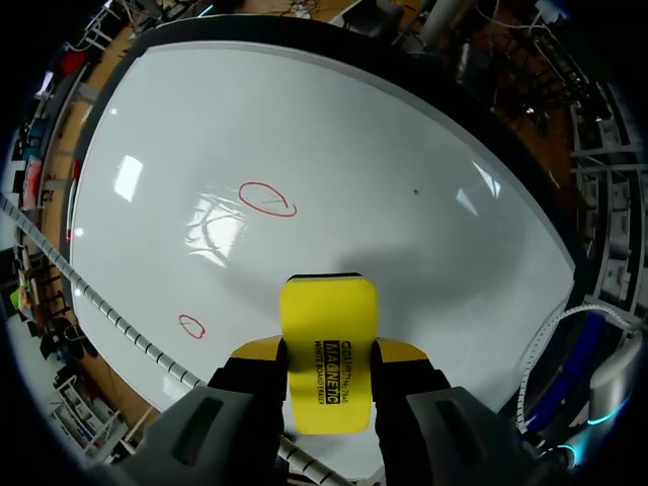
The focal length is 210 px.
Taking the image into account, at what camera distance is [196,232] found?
0.172 metres

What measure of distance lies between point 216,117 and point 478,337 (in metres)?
0.367

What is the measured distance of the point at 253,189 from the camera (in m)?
0.168

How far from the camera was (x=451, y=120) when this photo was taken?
0.159 meters

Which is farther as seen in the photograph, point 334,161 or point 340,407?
point 334,161

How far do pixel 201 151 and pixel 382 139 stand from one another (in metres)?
0.167

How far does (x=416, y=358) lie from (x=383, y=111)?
18.8cm

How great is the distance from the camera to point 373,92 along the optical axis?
15.6 cm

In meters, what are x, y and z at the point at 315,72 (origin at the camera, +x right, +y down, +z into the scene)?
(-0.013, -0.167, 0.153)

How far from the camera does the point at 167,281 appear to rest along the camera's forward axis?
0.582 ft

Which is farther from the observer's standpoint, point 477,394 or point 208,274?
point 477,394

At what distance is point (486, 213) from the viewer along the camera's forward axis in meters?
0.171

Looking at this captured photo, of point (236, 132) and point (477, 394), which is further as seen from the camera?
point (477, 394)

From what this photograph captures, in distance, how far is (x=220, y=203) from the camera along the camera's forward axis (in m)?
0.169

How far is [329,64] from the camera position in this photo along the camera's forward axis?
0.151 m

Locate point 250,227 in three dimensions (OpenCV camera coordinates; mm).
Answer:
(-67, -17, 172)

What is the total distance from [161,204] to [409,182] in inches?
9.54

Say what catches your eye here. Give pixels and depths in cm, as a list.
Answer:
- eraser [329, 345]: 9.1 cm
